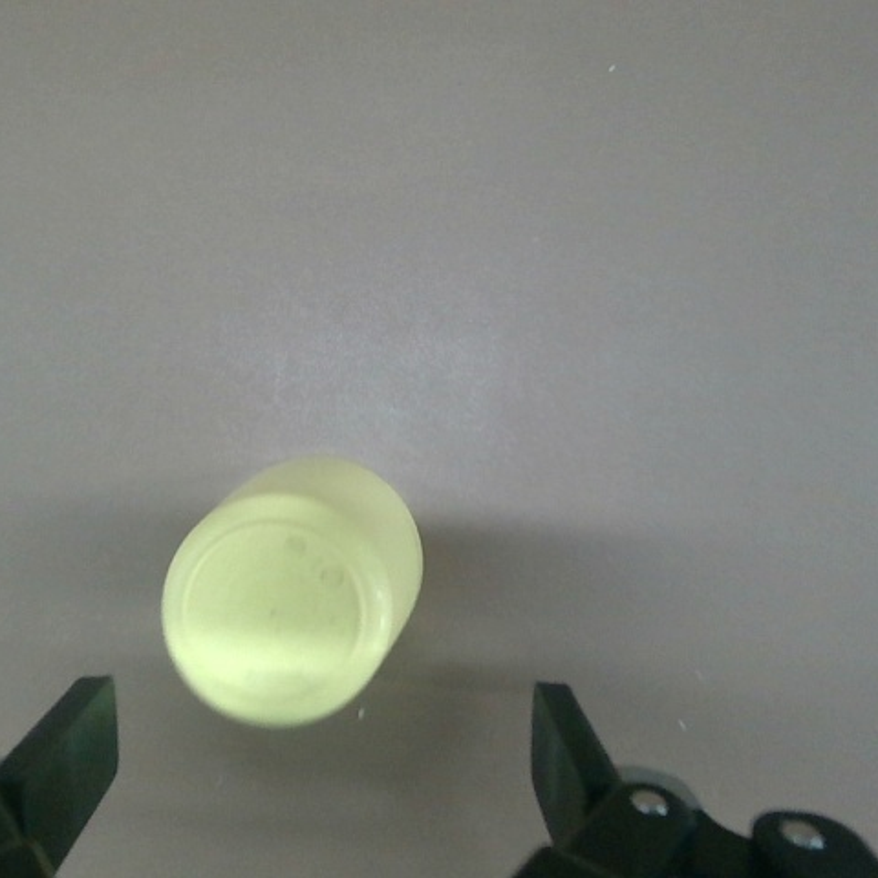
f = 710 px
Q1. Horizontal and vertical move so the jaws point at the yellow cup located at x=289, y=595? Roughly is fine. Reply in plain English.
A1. Translate 1 centimetre to the left and 2 centimetres up.

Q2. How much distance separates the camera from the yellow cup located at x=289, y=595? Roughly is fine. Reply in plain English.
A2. Roughly 17 centimetres.

